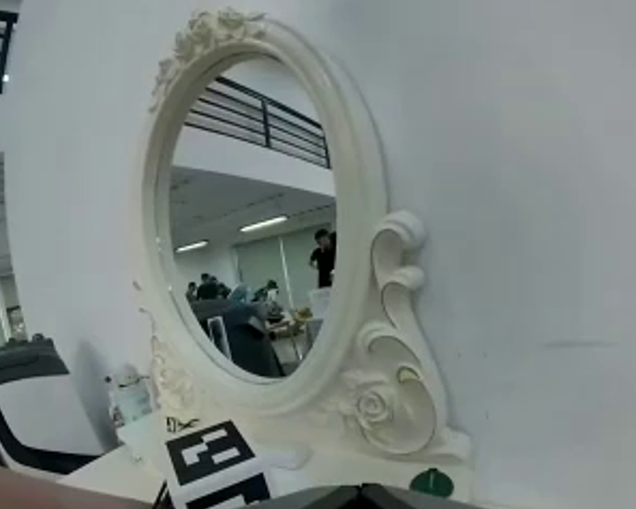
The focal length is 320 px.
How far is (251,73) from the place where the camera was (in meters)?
0.531

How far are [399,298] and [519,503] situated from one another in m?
0.351

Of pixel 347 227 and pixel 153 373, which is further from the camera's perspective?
pixel 153 373

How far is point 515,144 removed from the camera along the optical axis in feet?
1.063

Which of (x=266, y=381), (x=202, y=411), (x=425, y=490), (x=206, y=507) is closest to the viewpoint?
(x=206, y=507)

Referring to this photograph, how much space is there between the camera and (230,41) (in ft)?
1.638

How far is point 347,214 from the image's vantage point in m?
0.398

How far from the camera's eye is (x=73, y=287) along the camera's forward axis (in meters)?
1.008

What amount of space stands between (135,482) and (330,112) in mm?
786

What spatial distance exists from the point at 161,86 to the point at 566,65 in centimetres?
64.7

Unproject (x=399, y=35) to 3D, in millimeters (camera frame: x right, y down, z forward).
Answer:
(94, -284, 384)

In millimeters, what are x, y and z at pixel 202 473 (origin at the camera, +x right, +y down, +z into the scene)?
(-74, 127, 162)

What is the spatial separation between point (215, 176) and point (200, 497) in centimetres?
56.9

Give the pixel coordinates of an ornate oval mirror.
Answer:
(243, 221)

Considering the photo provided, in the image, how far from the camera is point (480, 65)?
0.337m

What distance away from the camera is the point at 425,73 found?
37.2cm

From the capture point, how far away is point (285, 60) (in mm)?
445

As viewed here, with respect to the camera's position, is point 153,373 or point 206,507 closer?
point 206,507
